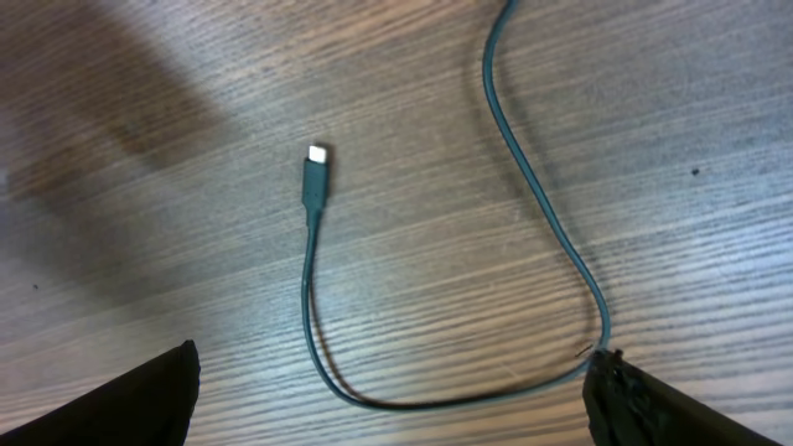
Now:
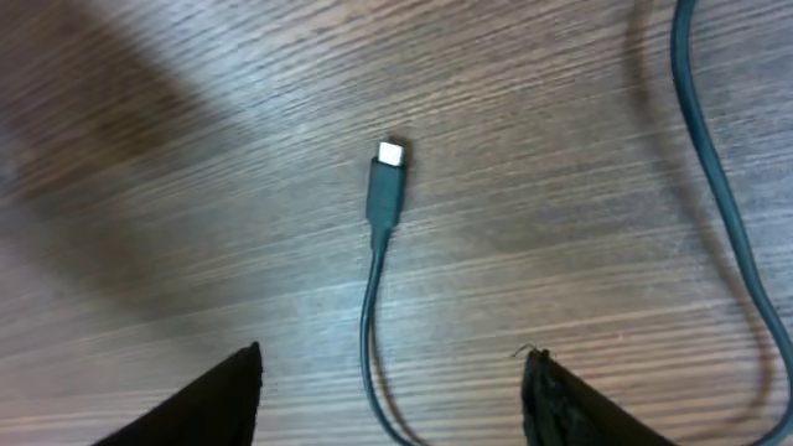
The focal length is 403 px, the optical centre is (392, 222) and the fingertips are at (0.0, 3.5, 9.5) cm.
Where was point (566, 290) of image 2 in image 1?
[450, 251]
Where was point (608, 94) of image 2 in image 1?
[458, 112]
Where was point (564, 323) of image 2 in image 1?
[452, 278]
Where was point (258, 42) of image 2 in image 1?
[221, 76]
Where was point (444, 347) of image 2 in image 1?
[368, 305]
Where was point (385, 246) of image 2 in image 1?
[318, 225]
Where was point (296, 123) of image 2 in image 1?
[248, 134]
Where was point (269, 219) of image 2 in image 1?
[228, 209]
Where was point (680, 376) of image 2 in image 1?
[536, 313]
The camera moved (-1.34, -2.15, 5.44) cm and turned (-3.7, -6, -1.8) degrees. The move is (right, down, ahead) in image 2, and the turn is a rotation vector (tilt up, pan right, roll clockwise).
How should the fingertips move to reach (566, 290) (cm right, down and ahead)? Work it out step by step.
In image 1: (450, 251)
Lens distortion: small
Corrected for the turn = (450, 251) rotated by (3.7, 6, 1.8) degrees = (493, 228)
Disparity in x = 493 - 566 = -73 px
Pixels from centre = 493 - 392 = 101 px
Depth = (focal length * move right - pixels from centre * move ahead) / disparity = (403 * (-1.34) - 101 * 5.44) / (-73) = (-540.02 - 549.44) / (-73) = -1089.46 / (-73) = 14.9 cm
Right of the camera = (x - centre x) * depth / focal length = (566 - 392) * 14.9 / 403 = 6.4 cm
Down from the camera = (y - centre y) * depth / focal length = (290 - 222) * 14.9 / 403 = 2.5 cm
From the fingertips = (right, down, depth) - fingertips = (6.4, 2.5, 14.9) - (0.0, 3.5, 9.5) = (6.4, -1.0, 5.4) cm
If I closed now, would that point be between the fingertips? no
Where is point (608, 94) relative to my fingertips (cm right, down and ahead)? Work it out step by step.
In image 1: (458, 112)
Lens distortion: small
Corrected for the turn = (458, 112) rotated by (3.7, 6, 1.8) degrees = (508, 83)
Disparity in x = 508 - 608 = -100 px
Pixels from centre = 508 - 392 = 116 px
Depth = (focal length * move right - pixels from centre * move ahead) / disparity = (403 * (-1.34) - 116 * 5.44) / (-100) = (-540.02 - 631.04) / (-100) = -1171.06 / (-100) = 11.7 cm
Right of the camera = (x - centre x) * depth / focal length = (608 - 392) * 11.7 / 403 = 6.3 cm
Down from the camera = (y - centre y) * depth / focal length = (94 - 222) * 11.7 / 403 = -3.7 cm
From the fingertips = (right, down, depth) - fingertips = (6.3, -3.7, 11.7) - (0.0, 3.5, 9.5) = (6.3, -7.2, 2.2) cm
If I closed now, would that point be between the fingertips? no
